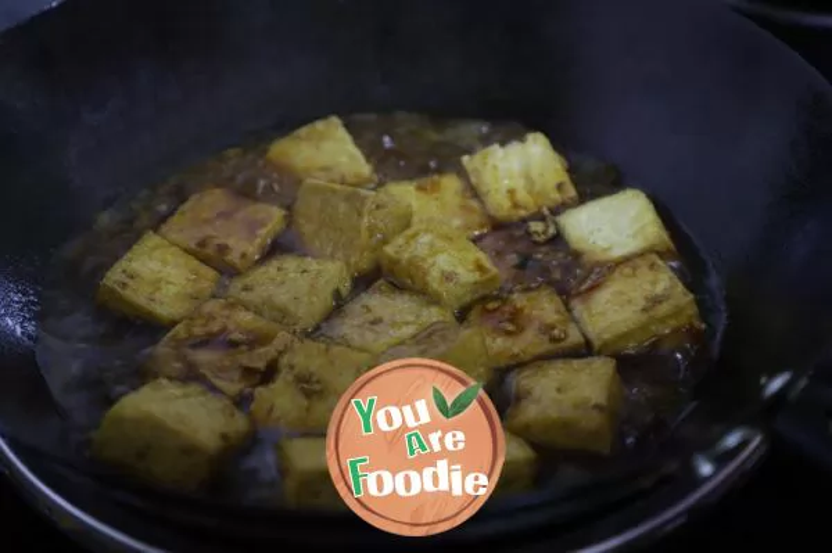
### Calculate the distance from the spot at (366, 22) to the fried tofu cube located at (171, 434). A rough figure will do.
8 inches

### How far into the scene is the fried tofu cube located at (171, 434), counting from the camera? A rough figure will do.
14 inches

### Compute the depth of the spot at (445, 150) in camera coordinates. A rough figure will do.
20 inches

